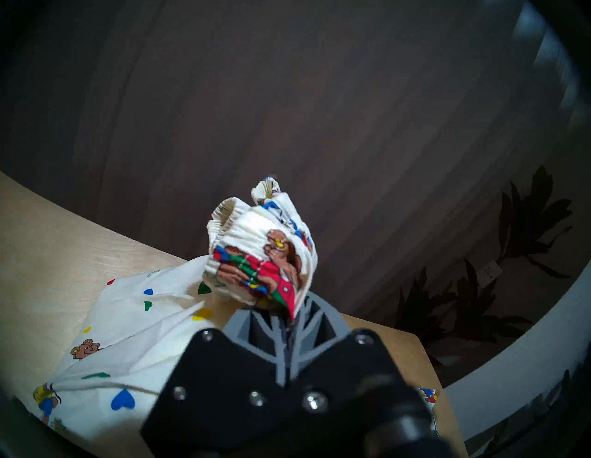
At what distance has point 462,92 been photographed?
0.714 metres

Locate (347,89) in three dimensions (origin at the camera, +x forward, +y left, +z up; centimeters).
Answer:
(69.7, -18.3, 45.3)

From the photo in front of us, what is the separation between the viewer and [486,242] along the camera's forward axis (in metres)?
1.152

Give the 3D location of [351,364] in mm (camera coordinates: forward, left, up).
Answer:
(64, -18, -41)

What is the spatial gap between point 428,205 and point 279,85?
0.820 metres

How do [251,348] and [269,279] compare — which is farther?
[269,279]

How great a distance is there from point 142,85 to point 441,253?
1.563 meters

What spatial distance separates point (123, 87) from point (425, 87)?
1023mm

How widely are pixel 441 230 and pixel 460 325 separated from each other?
1.600 ft

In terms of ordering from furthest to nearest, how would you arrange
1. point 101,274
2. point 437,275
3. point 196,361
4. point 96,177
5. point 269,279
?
point 437,275 > point 96,177 > point 101,274 > point 269,279 > point 196,361

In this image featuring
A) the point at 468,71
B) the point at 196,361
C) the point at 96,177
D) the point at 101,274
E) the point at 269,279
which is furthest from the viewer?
the point at 96,177

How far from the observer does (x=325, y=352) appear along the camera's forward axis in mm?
71

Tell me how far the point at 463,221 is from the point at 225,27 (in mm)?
1331

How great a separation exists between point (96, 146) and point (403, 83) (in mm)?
1118

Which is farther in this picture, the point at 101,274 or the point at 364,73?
the point at 364,73

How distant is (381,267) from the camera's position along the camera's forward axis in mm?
1188

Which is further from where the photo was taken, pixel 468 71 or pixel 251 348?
pixel 468 71

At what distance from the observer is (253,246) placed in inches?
3.99

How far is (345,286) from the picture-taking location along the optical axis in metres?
1.253

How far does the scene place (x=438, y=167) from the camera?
0.888 meters

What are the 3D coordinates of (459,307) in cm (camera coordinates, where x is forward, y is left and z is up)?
(97.6, -80.5, -38.2)

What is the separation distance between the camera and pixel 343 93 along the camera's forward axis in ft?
2.306

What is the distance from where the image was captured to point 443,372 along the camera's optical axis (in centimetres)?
105.3
